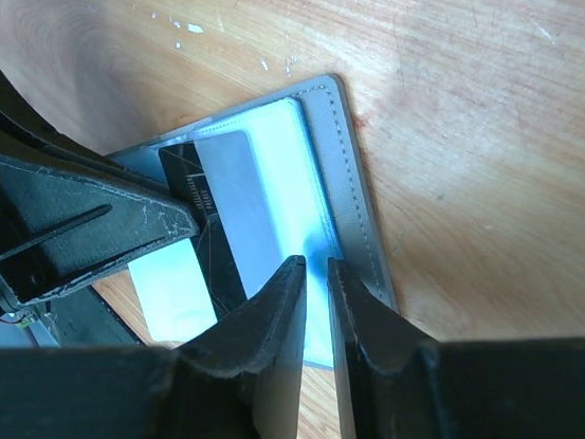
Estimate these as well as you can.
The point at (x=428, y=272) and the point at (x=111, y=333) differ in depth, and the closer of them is the point at (x=428, y=272).
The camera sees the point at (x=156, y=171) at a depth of 20.2 centimeters.
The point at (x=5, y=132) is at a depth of 19.6 centimeters.
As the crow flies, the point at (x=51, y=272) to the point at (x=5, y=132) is 6.1 centimeters.
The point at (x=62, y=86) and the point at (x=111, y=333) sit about 17.5 centimeters from each other.
